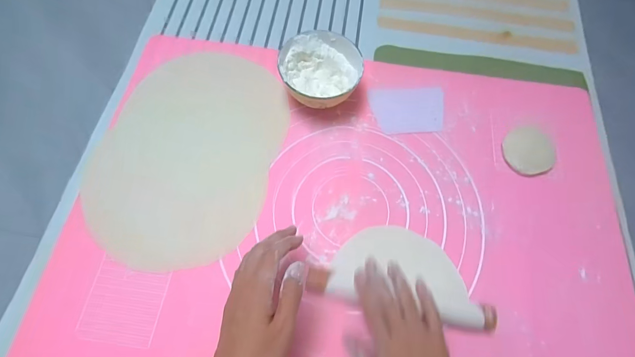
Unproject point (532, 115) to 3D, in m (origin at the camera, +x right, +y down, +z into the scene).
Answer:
(0.313, -0.092, 0.487)

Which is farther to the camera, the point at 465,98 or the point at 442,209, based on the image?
the point at 465,98

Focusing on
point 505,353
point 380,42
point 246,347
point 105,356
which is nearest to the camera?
point 246,347

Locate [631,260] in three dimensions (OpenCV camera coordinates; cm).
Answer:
(40.3, 10.5, 43.1)

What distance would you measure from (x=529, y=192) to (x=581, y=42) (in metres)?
0.304

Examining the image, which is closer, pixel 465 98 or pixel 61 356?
pixel 61 356

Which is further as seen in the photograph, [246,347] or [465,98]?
[465,98]

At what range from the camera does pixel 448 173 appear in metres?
0.472

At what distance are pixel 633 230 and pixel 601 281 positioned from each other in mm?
851

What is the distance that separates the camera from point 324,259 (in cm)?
42.3

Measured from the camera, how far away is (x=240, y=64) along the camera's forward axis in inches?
20.93

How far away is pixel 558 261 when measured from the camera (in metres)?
0.428

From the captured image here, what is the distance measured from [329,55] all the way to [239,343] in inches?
15.42

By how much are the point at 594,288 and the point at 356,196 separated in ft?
1.019

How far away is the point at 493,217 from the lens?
446 millimetres

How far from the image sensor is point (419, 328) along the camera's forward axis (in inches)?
13.76

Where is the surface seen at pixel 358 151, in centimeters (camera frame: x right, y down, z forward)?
(5.9, -3.9, 48.1)

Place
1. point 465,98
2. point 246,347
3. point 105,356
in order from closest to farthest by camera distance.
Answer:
1. point 246,347
2. point 105,356
3. point 465,98

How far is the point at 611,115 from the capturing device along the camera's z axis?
1.077 metres

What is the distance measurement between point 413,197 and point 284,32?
349 mm

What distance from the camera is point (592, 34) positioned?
1152 millimetres

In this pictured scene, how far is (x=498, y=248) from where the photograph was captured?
0.429 meters

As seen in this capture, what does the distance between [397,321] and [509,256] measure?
18.1 centimetres
